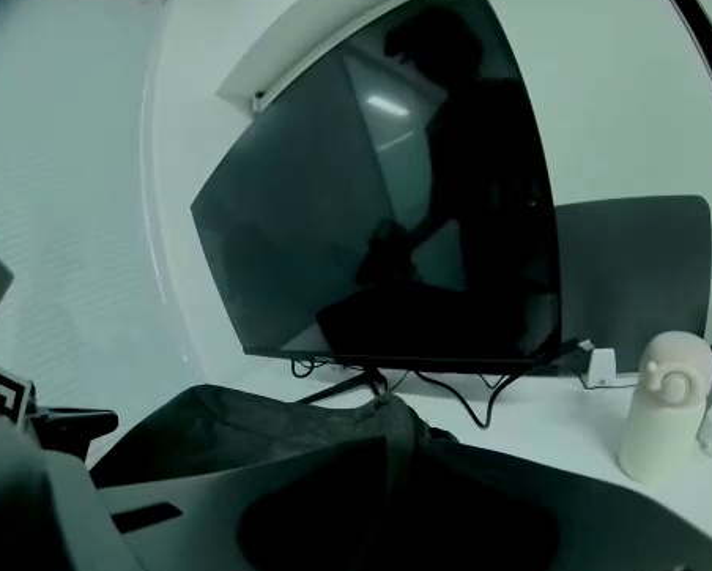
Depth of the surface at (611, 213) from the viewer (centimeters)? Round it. I'd estimate 18 centimeters.
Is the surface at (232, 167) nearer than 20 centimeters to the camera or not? no
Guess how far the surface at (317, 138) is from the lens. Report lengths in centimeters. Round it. 24 centimeters or so.
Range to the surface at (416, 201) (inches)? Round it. I'd say 8 inches.
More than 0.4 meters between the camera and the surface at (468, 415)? no
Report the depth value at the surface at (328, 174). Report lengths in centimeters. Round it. I'd say 25 centimeters.
